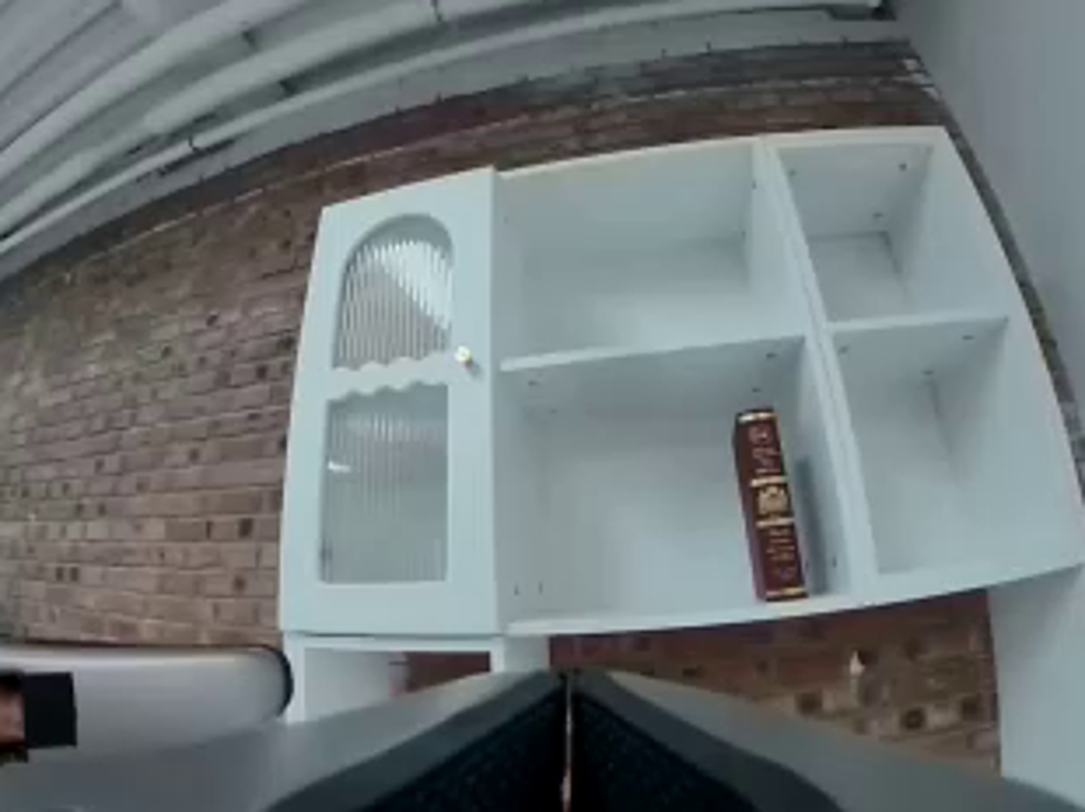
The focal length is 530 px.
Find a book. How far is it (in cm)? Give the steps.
Position in the image: (768, 502)
Edges: (755, 410), (784, 600)
Span in the image = √((784 - 755)² + (600 - 410)²) = 192 px
Real span ≈ 22.1 cm
Distance from the camera = focal length × real span / span in the image = 530 × 22.1 / 192 = 61.0 cm
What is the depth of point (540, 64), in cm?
126.6
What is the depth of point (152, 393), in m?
1.175
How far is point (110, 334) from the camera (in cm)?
129.2
